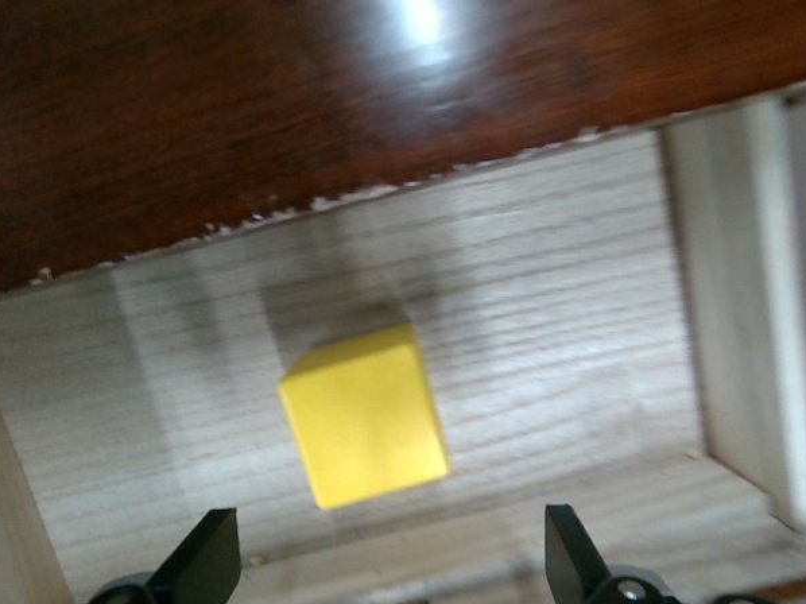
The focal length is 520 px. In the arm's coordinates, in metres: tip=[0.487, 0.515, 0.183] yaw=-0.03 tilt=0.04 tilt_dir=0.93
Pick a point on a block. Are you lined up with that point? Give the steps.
Block: pixel (365, 417)
Going straight down, the gripper lands at: (393, 496)
Error right in the image ≈ -0.009 m
Error up in the image ≈ 0.028 m
Image right, in the arm's axes = (cos(yaw), sin(yaw)) = (cos(-0.03), sin(-0.03)) = (1.000, -0.030)
Image up, in the arm's axes = (-sin(yaw), cos(yaw)) = (0.030, 1.000)
Move = error right × image right + error up × image up = -0.009 × (1.000, -0.030) + 0.028 × (0.030, 1.000) = (-0.008, 0.028) m
Target = tip + move = (0.487, 0.515) + (-0.008, 0.028) = (0.479, 0.543) m
Distance to move = √((-0.008)² + 0.028²) = 0.029 m
Lined up (within 0.02 m)? 0.029 ≥ 0.02, so no
